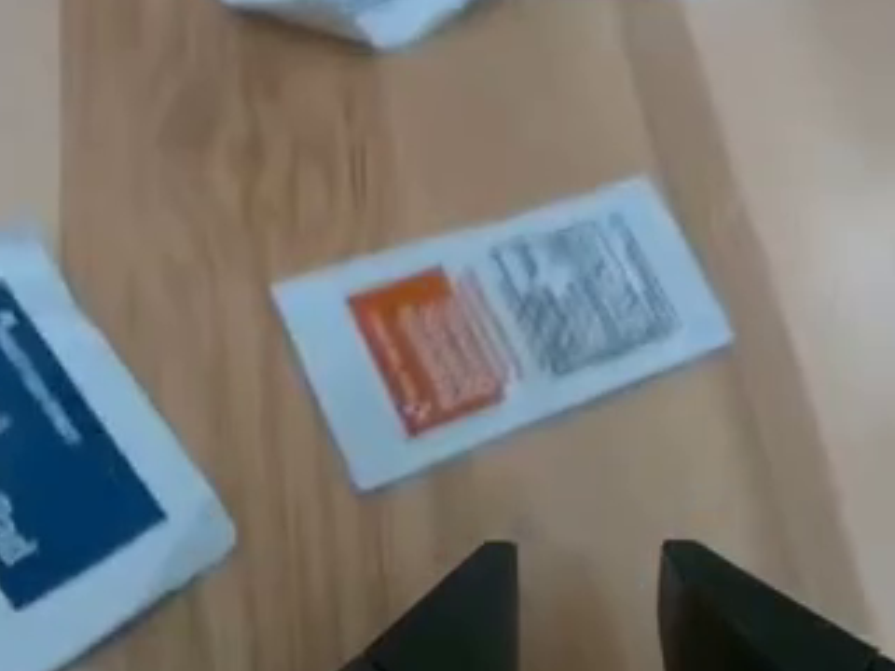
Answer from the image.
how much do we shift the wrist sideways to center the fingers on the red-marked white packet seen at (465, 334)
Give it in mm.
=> 17 millimetres left
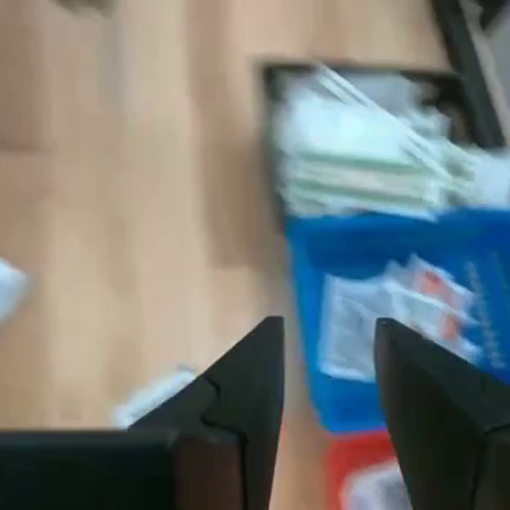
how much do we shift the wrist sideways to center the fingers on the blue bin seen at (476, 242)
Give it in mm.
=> 118 millimetres right
